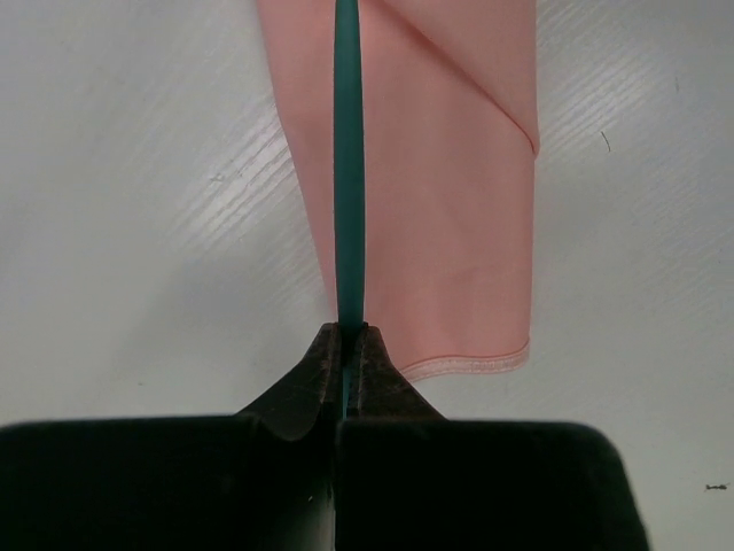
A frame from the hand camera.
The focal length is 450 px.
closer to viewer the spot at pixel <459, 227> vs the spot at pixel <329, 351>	The spot at pixel <329, 351>
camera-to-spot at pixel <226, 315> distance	20.9 centimetres
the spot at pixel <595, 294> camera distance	20.0 centimetres
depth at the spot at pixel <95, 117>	16.9 centimetres
